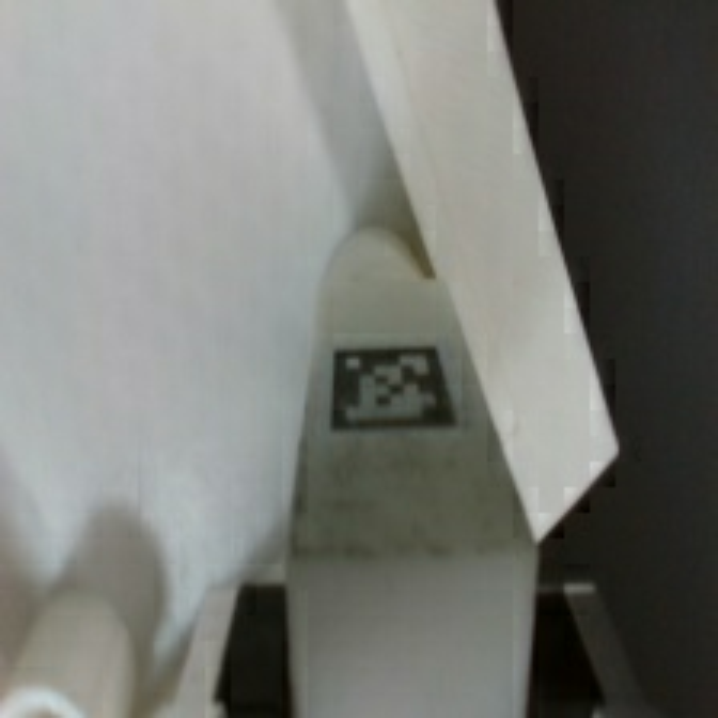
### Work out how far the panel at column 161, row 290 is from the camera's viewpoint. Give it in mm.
148 millimetres

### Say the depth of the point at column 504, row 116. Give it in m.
0.116 metres

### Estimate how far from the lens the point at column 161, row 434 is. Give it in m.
0.156 metres

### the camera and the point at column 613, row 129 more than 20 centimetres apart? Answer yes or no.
no

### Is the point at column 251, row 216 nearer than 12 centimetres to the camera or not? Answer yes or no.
no

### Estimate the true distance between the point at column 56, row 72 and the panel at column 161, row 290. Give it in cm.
4.1 centimetres

